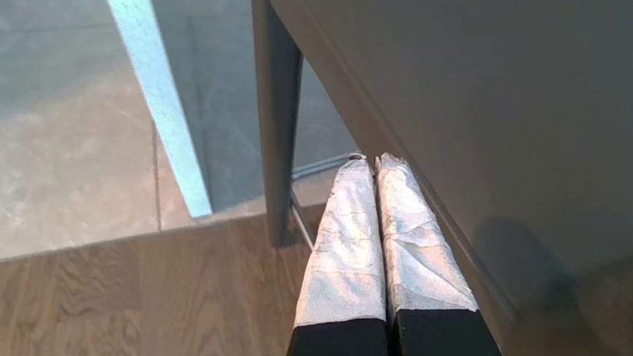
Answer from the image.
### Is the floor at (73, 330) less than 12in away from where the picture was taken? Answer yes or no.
No

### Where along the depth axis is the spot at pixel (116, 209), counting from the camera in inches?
33.9

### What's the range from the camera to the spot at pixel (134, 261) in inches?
31.7

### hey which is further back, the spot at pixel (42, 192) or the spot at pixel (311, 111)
spot at pixel (311, 111)

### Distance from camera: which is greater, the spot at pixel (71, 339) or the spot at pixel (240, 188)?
spot at pixel (240, 188)

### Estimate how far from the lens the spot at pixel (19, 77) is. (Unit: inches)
40.9

